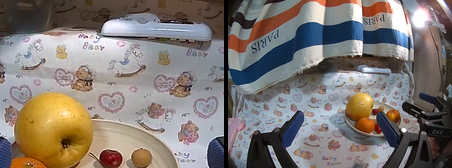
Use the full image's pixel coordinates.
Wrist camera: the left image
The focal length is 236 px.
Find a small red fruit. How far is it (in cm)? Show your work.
Position in the image: (110, 158)
Endpoints: (99, 157), (122, 161)
Apparent size = √((122 - 99)² + (161 - 157)²) = 23 px
Real size ≈ 2.6 cm
Distance from the camera = focal length × real size / apparent size = 236 × 2.6 / 23 = 26.7 cm
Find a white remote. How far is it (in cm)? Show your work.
Position in the image: (155, 32)
Endpoints: (103, 23), (211, 29)
Apparent size = √((211 - 103)² + (29 - 23)²) = 108 px
Real size ≈ 13.6 cm
Distance from the camera = focal length × real size / apparent size = 236 × 13.6 / 108 = 29.7 cm
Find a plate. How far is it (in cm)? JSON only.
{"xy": [149, 137], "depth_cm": 29.2}
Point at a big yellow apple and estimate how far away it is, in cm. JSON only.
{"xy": [54, 129], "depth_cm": 21.8}
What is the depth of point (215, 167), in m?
0.094
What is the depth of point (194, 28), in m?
0.270
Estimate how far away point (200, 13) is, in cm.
38.5
